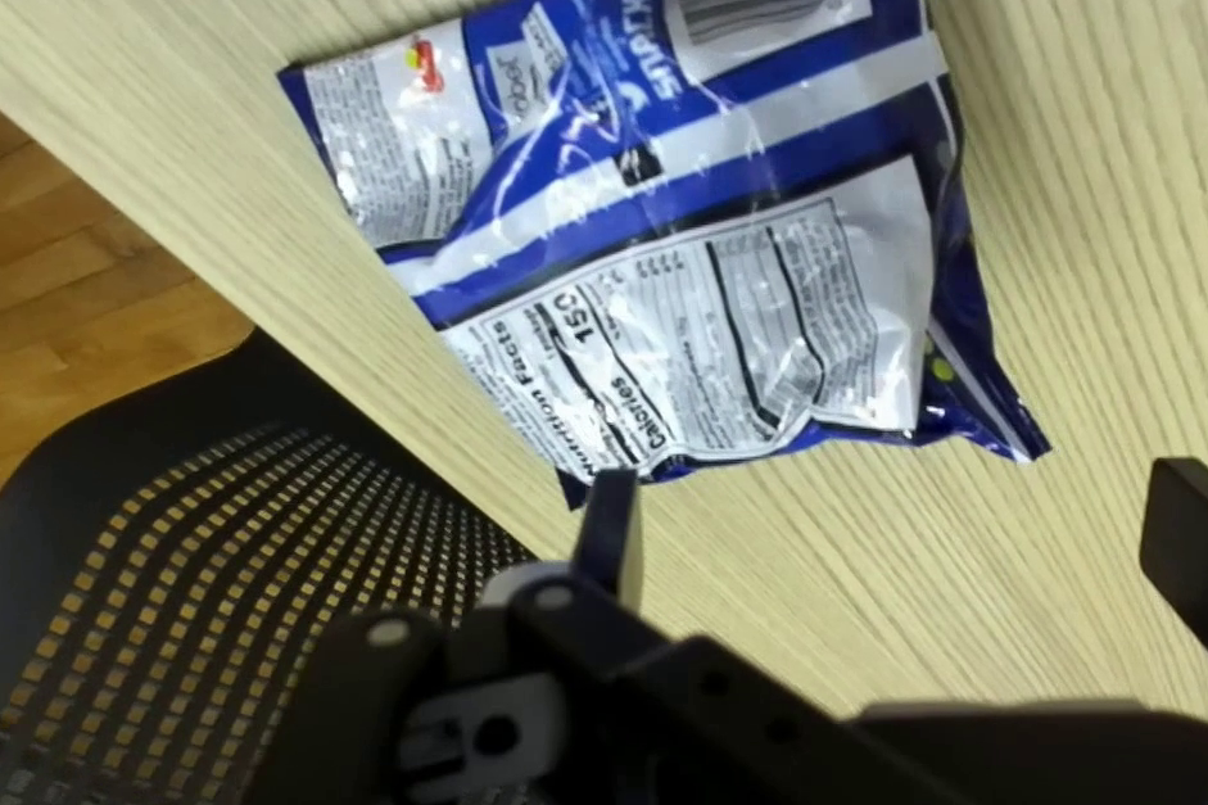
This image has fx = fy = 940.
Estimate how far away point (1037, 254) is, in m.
0.230
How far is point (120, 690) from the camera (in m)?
0.479
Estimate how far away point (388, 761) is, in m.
0.090
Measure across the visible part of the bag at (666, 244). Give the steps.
Real size ≈ 12.0 cm
Edge pixels: (422, 311), (958, 166)
Apparent size = sqrt((958 - 422)^2 + (311 - 166)^2) = 555 px
